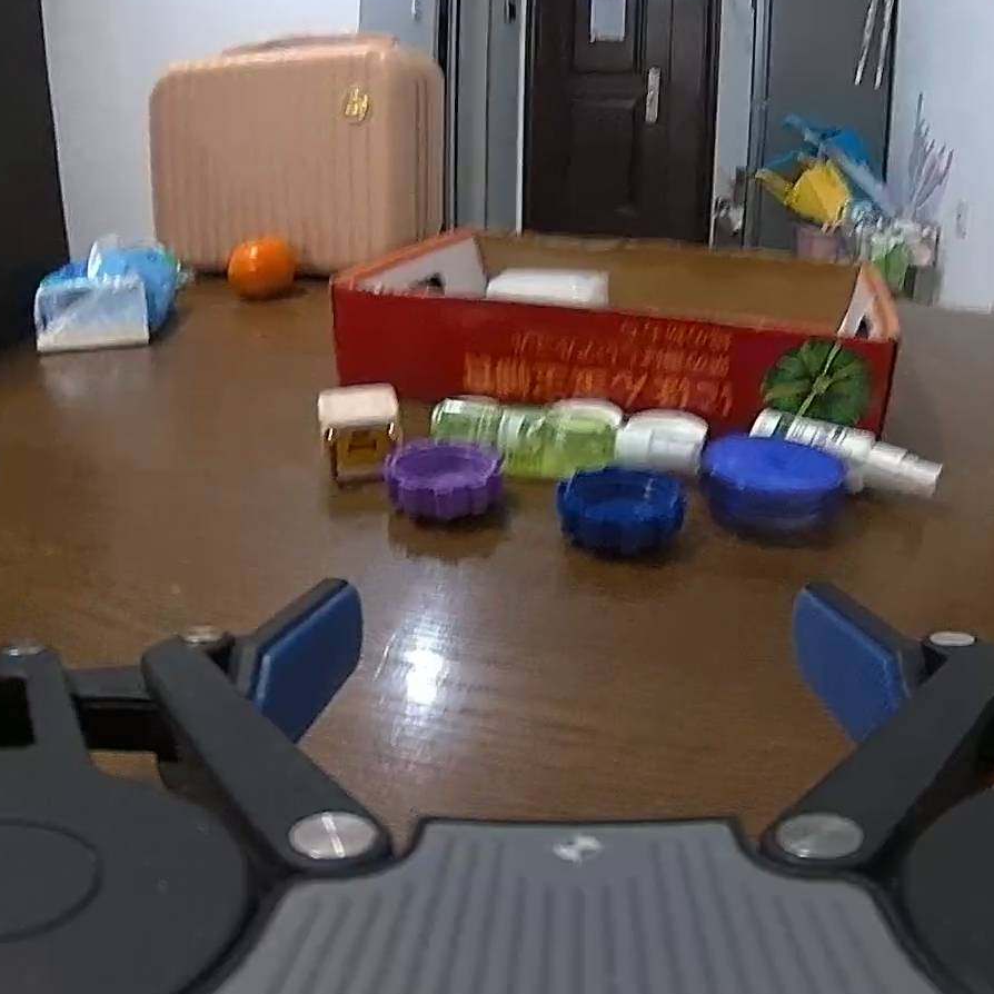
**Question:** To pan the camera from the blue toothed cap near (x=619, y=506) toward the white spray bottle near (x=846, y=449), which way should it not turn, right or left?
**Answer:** Left.

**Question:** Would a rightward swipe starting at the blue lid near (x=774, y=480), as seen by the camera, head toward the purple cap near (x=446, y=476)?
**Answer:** No.

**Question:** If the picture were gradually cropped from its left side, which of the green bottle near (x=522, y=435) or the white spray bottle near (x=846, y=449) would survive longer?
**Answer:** The white spray bottle.

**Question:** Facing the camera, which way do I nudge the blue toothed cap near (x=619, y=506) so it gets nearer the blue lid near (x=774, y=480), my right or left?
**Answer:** Left.

